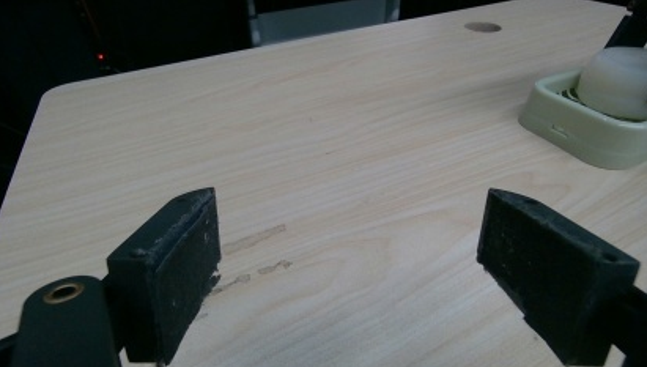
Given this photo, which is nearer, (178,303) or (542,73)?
(178,303)

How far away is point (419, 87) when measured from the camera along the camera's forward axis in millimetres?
346

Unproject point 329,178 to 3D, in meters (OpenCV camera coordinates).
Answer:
(0.004, -0.003, 0.244)

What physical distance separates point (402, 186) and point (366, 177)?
2.6 cm

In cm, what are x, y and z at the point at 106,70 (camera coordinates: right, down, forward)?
(-88.1, -46.0, 136.9)

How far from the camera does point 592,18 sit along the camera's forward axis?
1.612ft

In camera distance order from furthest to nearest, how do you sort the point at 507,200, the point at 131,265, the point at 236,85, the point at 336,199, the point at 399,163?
1. the point at 236,85
2. the point at 399,163
3. the point at 336,199
4. the point at 507,200
5. the point at 131,265

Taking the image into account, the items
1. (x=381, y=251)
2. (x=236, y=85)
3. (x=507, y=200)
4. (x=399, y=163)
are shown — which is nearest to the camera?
(x=507, y=200)

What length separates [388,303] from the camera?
0.560 ft

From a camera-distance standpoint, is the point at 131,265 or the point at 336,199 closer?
the point at 131,265

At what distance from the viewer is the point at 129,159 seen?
0.269 meters

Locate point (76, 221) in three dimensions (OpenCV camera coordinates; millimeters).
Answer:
(-161, 25, 219)

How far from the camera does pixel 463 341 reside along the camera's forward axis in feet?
0.508

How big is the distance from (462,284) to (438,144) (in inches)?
5.03

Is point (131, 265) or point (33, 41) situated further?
point (33, 41)

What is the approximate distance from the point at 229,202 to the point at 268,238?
0.145ft

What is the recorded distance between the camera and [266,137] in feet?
0.938

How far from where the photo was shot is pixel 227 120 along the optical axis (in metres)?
0.309

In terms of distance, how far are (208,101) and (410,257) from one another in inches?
9.85

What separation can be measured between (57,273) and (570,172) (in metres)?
0.334

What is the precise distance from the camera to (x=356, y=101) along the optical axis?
32.7cm

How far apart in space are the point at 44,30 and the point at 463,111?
1.289m

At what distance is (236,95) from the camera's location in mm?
345
